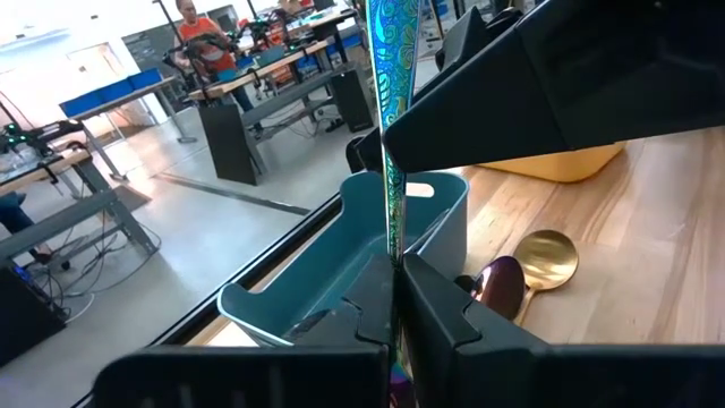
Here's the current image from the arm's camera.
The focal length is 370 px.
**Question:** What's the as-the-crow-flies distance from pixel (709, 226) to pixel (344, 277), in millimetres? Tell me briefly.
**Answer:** Straight-line distance, pixel (709, 226) to pixel (344, 277): 314mm.

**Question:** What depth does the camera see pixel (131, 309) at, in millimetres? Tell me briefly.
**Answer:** The estimated depth of pixel (131, 309) from the camera is 2200mm.

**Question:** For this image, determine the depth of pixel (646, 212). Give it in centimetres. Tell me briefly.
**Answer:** Pixel (646, 212) sits 32.5cm from the camera.

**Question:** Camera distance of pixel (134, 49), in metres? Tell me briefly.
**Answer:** Looking through the camera, pixel (134, 49) is about 4.502m away.

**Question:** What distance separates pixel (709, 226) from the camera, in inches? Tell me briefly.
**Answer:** Pixel (709, 226) appears at a camera distance of 11.5in.

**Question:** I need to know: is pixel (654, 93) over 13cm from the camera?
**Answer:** No.

